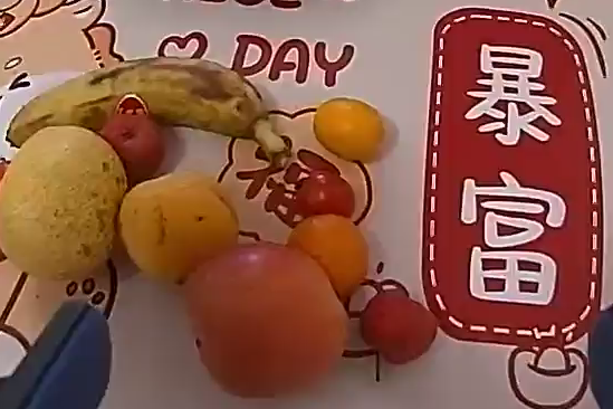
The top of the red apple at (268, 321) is 2.4 inches above the table.
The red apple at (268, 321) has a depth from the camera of 9.9 inches.
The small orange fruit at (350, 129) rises 1.1 inches from the table.
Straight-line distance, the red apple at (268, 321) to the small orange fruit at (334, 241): 2.2 inches.
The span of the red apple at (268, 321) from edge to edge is 2.3 inches.
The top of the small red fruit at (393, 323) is 1.1 inches above the table.
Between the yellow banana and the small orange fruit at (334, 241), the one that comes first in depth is the small orange fruit.
